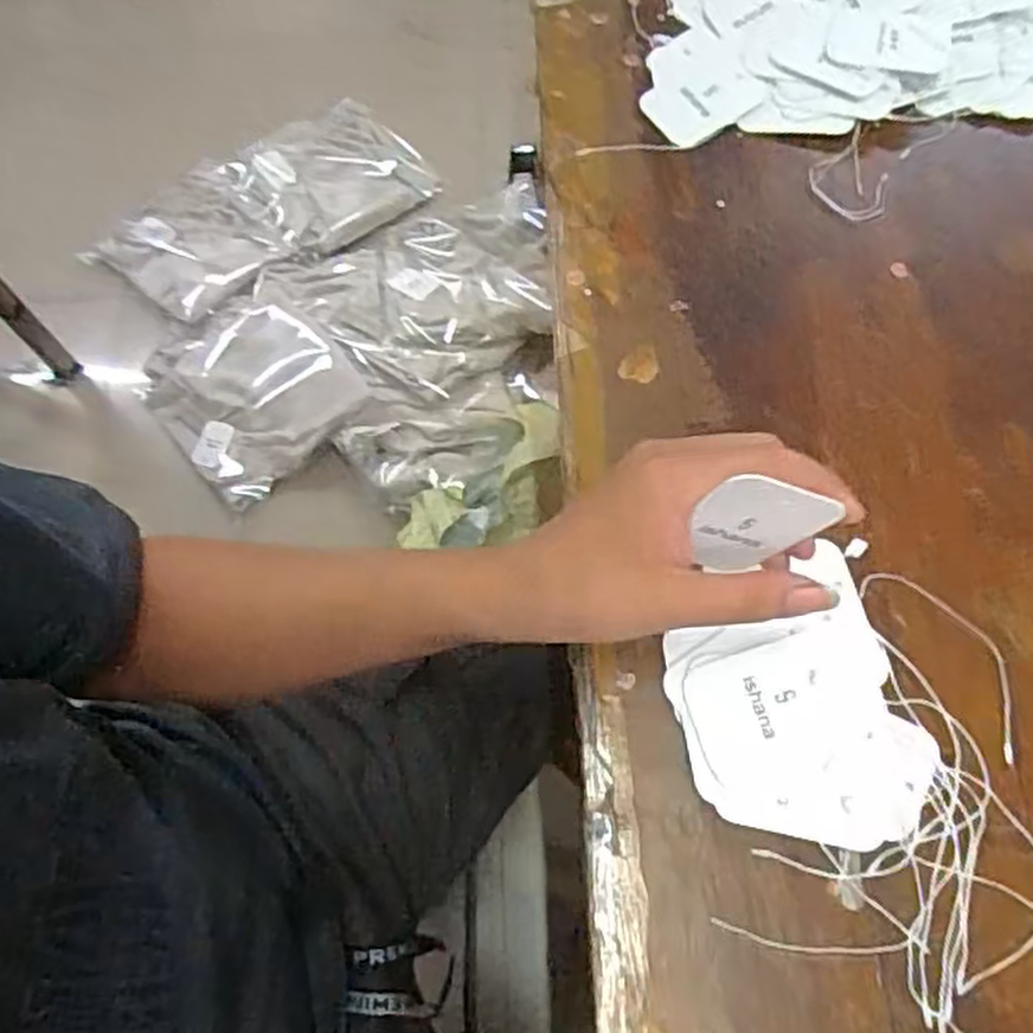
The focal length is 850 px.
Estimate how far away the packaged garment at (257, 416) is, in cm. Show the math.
Edge pixels: (183, 454), (323, 332)
Real size ≈ 27.5 cm
Apparent size = √((323 − 183)² + (454 − 332)²) = 186 px
Distance from the camera = focal length × real size / apparent size = 850 × 27.5 / 186 = 125.7 cm
